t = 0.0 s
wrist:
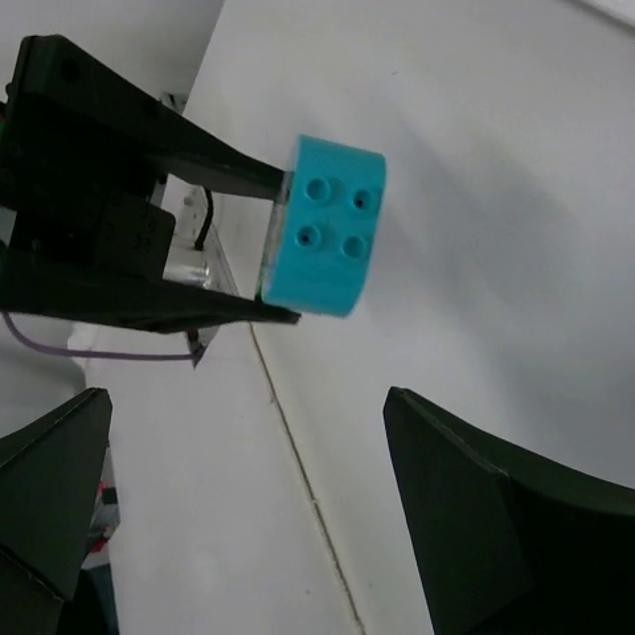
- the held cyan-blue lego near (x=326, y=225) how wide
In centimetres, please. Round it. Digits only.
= 3
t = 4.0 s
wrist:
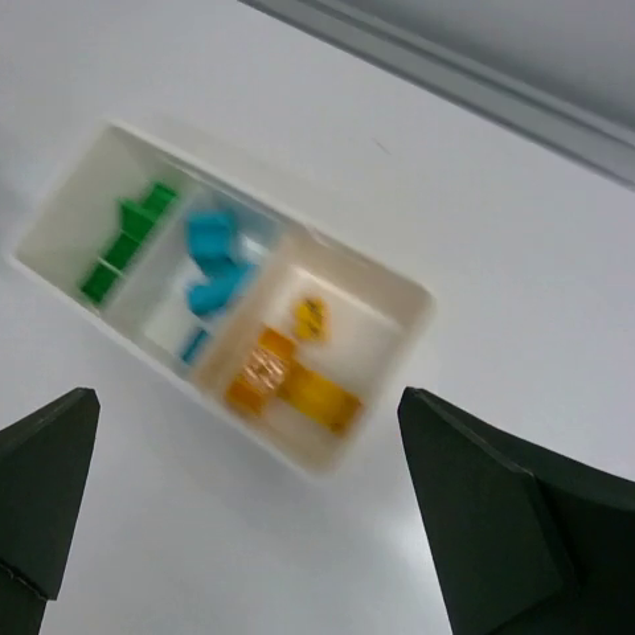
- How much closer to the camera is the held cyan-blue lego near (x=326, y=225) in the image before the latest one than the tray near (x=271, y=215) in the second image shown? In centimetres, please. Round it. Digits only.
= 20
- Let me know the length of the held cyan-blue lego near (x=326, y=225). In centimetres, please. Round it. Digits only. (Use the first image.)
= 6
